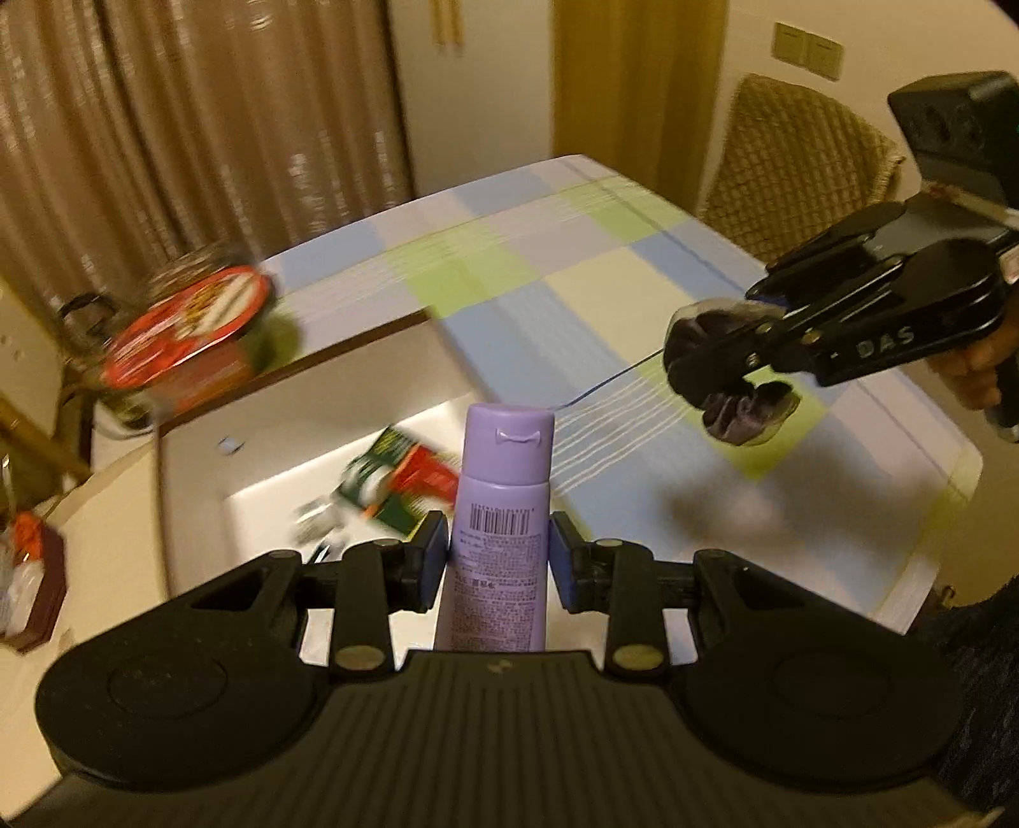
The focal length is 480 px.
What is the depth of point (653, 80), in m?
0.791
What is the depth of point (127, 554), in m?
0.605
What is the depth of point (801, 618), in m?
0.061
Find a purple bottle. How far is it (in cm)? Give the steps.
Pixel: (497, 573)
Endpoints: (452, 526), (547, 530)
Apparent span = √((547 − 452)² + (530 − 526)²) = 95 px
Real span ≈ 2.8 cm
Distance from the camera = focal length × real span / apparent span = 480 × 2.8 / 95 = 14.1 cm
